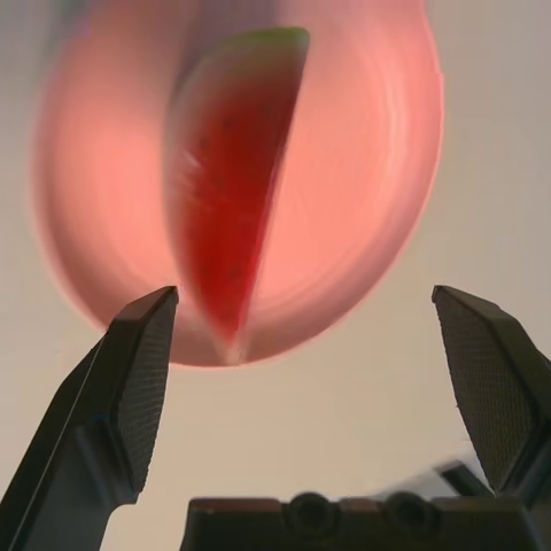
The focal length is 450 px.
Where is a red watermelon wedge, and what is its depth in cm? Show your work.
Location: (234, 172)
Edge pixels: (192, 290), (250, 33)
Apparent size = √((250 − 192)² + (290 − 33)²) = 263 px
Real size ≈ 12.1 cm
Depth = focal length × real size / apparent size = 450 × 12.1 / 263 = 20.7 cm
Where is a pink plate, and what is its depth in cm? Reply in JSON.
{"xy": [365, 148], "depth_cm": 23.6}
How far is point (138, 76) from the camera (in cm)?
17.3
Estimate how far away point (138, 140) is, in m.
0.185
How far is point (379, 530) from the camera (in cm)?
6.2
